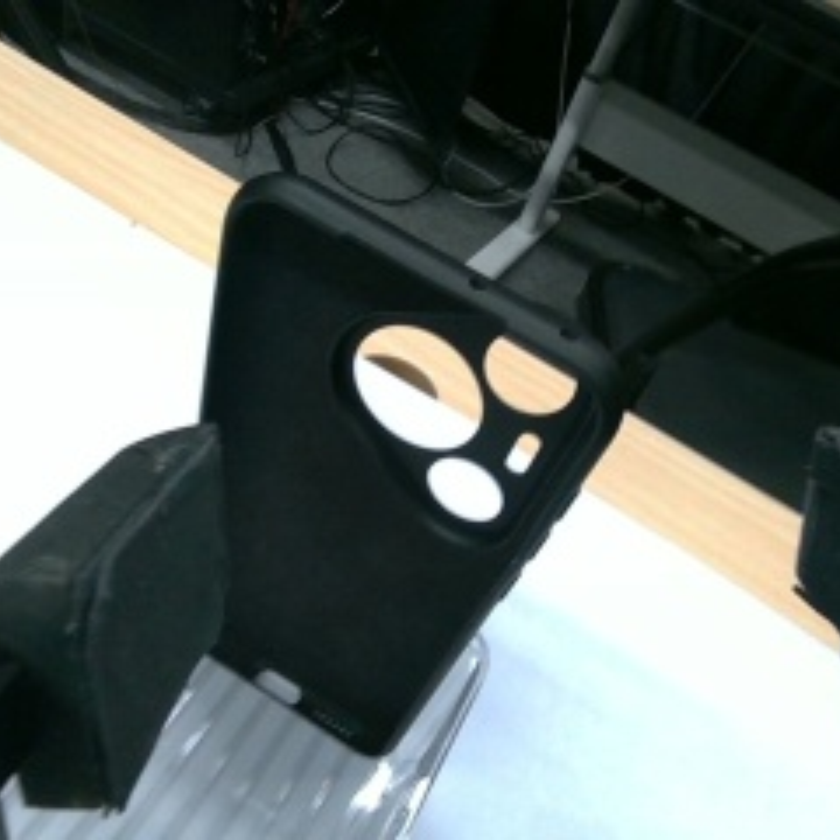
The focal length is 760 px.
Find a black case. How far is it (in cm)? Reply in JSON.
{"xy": [372, 579], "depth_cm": 18.1}
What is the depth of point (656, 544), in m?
0.334
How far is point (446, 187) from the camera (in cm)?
176.3
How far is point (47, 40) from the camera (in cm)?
141.0
